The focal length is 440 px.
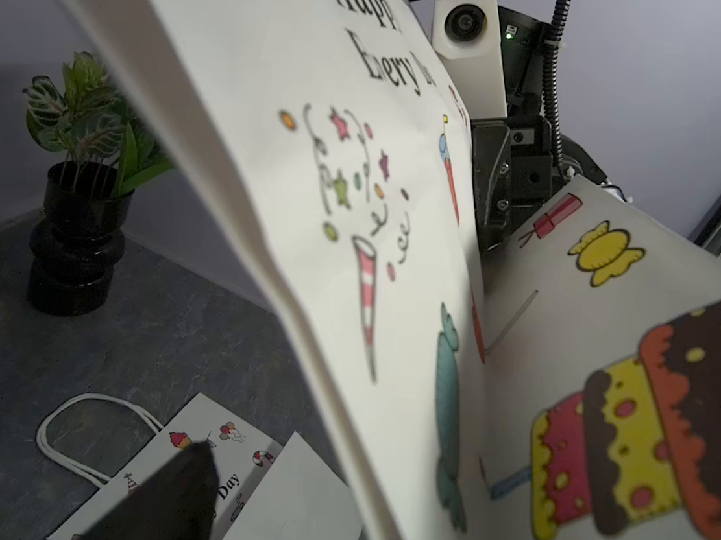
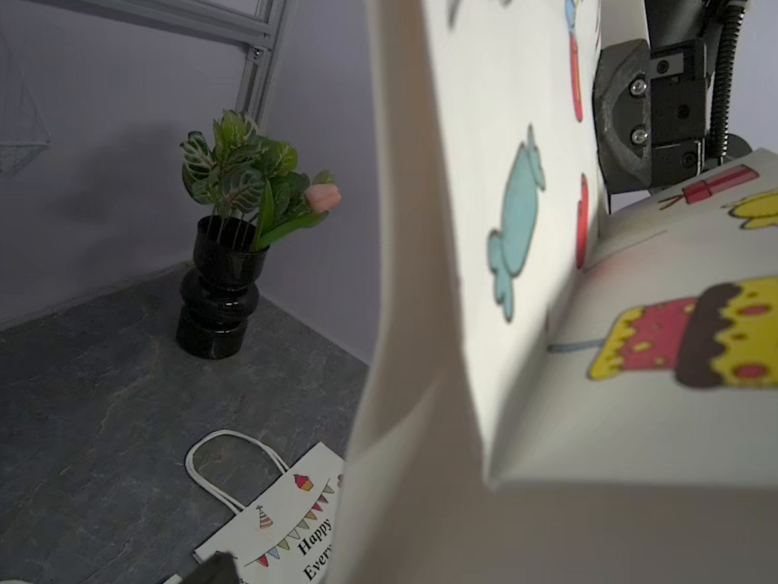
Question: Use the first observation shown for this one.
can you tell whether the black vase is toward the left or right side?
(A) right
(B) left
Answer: B

